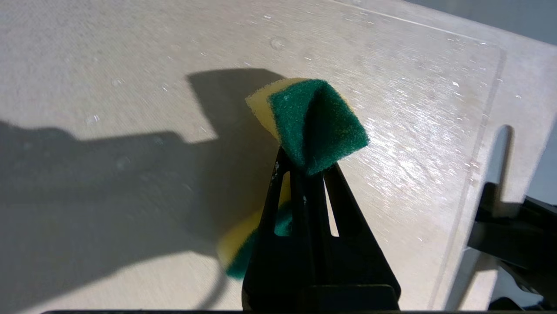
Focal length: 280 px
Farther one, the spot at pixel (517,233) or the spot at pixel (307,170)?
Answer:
The spot at pixel (517,233) lies farther out.
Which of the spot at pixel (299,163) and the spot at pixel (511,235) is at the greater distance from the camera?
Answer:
The spot at pixel (511,235) is the farther one.
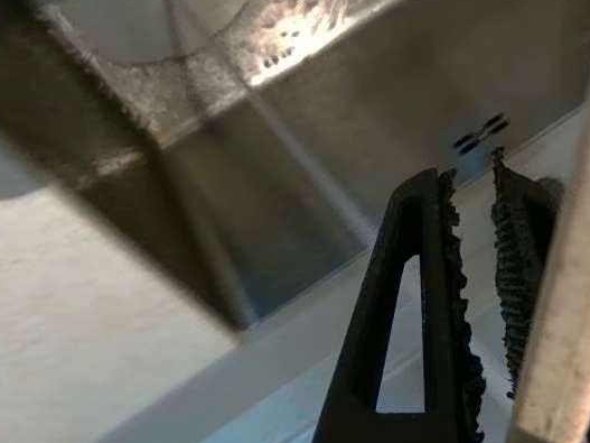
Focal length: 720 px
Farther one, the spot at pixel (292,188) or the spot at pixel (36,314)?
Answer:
The spot at pixel (292,188) lies farther out.
